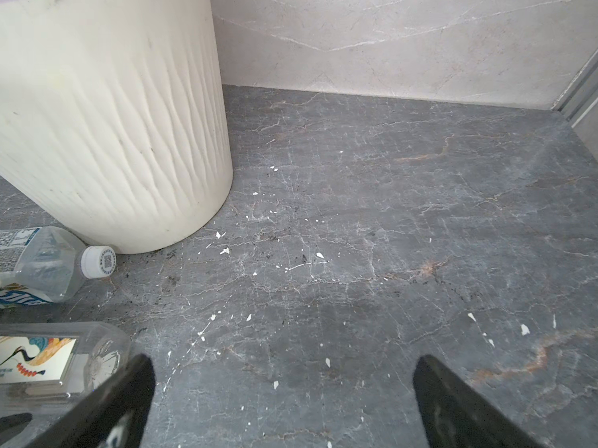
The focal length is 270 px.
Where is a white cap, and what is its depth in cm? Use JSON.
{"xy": [99, 257], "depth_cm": 26.3}
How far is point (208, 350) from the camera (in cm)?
25.4
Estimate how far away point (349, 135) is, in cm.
44.0
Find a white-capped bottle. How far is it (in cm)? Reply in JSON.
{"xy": [45, 261], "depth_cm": 24.8}
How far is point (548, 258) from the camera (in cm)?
30.4
